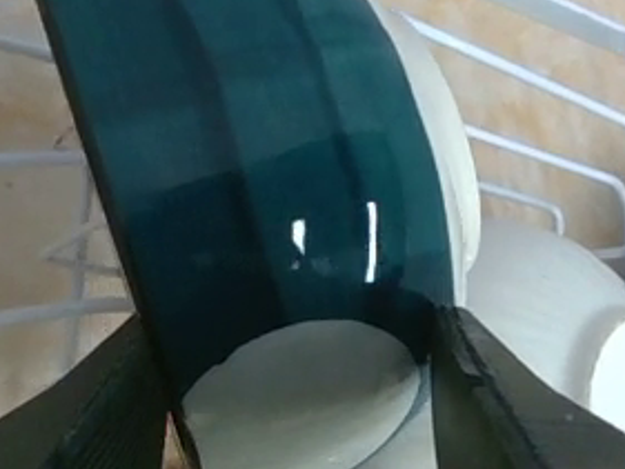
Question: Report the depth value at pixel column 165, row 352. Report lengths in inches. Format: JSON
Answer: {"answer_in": 5.1}

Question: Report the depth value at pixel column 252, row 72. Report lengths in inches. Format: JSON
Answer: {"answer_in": 5.0}

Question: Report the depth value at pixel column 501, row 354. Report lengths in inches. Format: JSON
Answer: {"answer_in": 4.9}

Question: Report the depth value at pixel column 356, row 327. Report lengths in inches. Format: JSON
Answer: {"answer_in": 5.3}

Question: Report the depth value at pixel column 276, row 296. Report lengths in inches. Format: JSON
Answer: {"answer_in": 5.1}

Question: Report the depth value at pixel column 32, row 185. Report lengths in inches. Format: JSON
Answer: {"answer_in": 10.0}

